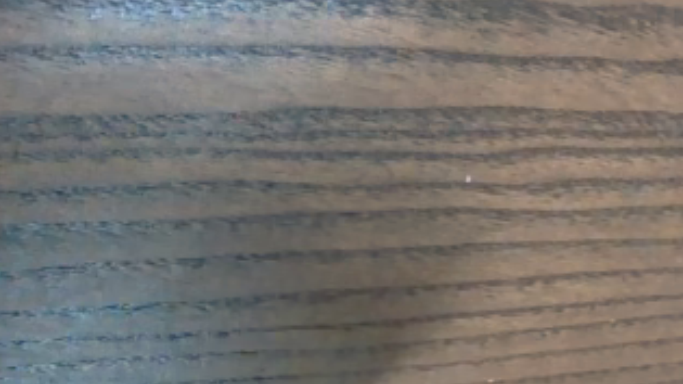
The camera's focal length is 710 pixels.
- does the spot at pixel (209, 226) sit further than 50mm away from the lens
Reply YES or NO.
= YES
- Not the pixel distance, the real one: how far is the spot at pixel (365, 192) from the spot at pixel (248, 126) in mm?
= 24
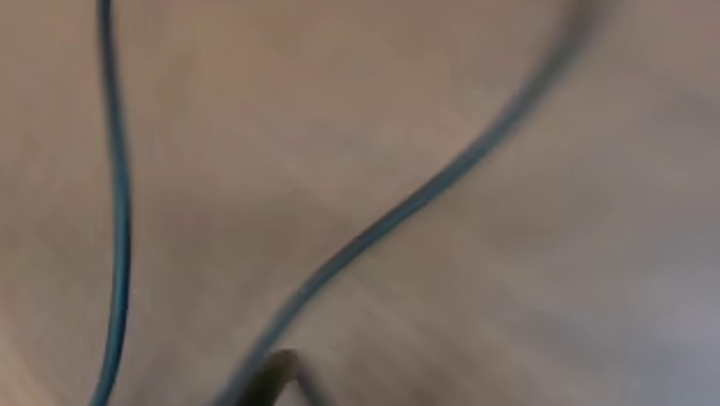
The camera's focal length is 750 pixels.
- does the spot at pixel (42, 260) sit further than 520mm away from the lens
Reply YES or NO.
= NO
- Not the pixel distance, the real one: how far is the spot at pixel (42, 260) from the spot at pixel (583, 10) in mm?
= 177
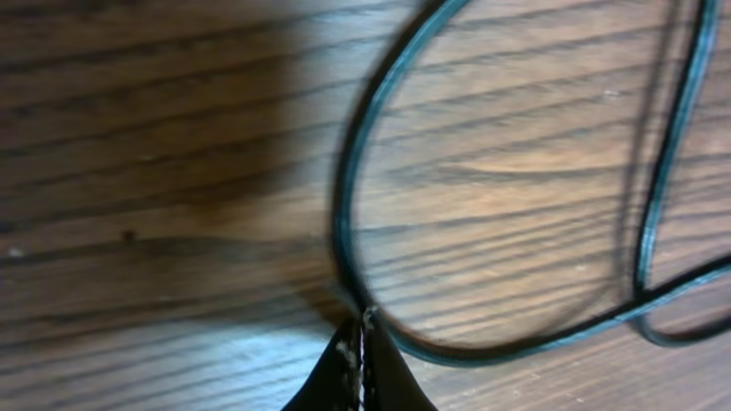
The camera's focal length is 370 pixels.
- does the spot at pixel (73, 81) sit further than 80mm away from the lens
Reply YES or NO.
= NO
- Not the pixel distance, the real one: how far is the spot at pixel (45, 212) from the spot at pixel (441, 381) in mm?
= 115
